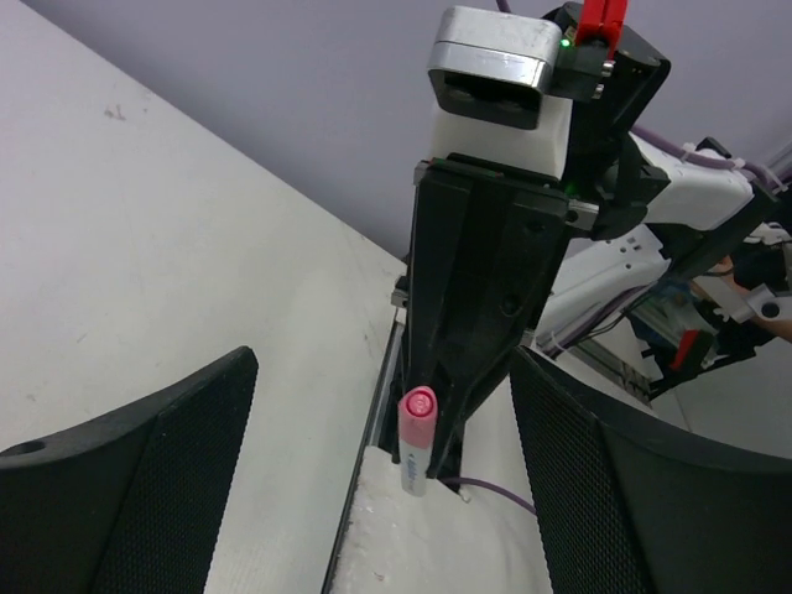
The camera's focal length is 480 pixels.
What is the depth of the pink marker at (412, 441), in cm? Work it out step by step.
True span ~ 1.3 cm
Edges: (399, 441), (433, 441)
Span in pixels = 433 - 399 = 34 px
Distance from the camera = focal length * true span / span in pixels = 480 * 1.3 / 34 = 18.4 cm
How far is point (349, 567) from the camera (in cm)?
40.9
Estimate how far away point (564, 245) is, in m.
0.214
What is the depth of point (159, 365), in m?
0.430
